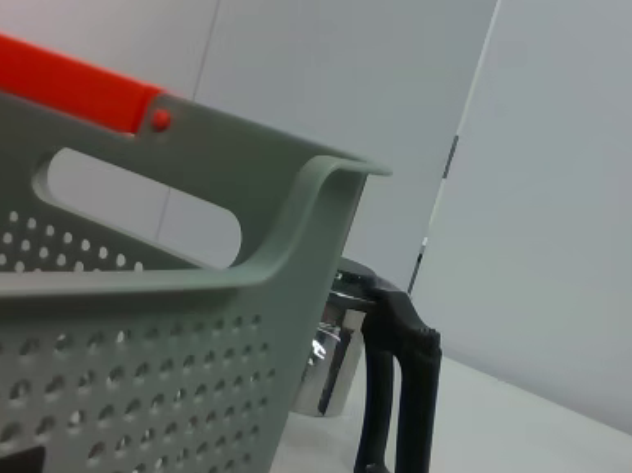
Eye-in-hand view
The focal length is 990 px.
- Next: the surface at [5, 184] or the surface at [262, 449], which is closer to the camera?
= surface at [262, 449]
- Please give distance of the surface at [64, 331] from the surface at [262, 449]. Answer in centimeters. No need to be exact. Just the number.
= 13
- How far is the surface at [267, 143] from where the picture was taken in centimeters? No need to be exact. Just the number.
= 39
